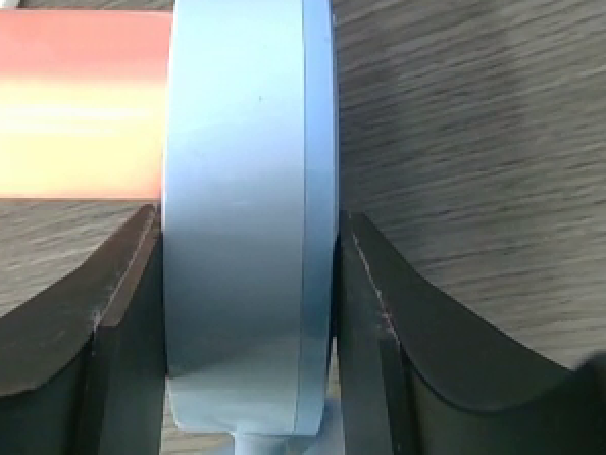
<question>What distance is point (149, 162) from the camera at? Use mm. Reply in plain English.</question>
<answer>Seen from the camera, point (149, 162) lies at a depth of 142 mm.</answer>
<question>I'd like to know the distance between point (149, 162) and point (439, 276). Use mm. Reply in plain English.</question>
<answer>The straight-line distance between point (149, 162) and point (439, 276) is 95 mm.</answer>
<question>camera to point (509, 351) distance pls
Use mm. Reply in plain English.</question>
<answer>The distance from the camera to point (509, 351) comes out to 86 mm.</answer>
<question>point (154, 292) further than 200 mm from cam
Yes or no?</question>
<answer>no</answer>
<question>Find the distance between point (209, 307) and the camera. Use mm. Reply in plain English.</question>
<answer>The camera depth at point (209, 307) is 129 mm.</answer>
